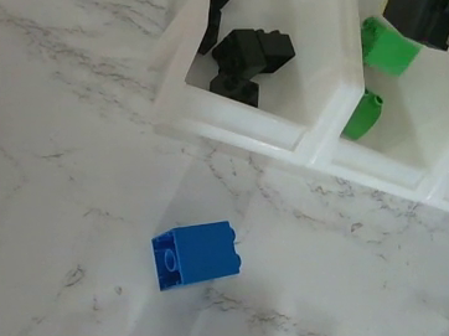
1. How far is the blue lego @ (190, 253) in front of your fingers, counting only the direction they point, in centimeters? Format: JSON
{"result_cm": 13.4}
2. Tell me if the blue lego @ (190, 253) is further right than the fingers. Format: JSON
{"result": false}
